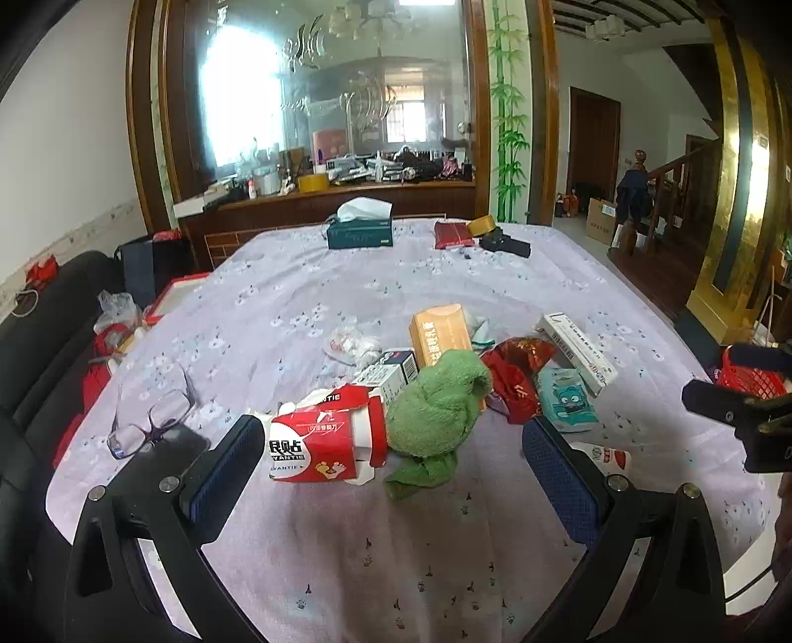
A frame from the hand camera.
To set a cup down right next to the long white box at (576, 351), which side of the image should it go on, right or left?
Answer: right
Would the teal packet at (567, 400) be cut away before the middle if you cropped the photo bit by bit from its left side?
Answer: no
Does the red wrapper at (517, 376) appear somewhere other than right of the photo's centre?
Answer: no
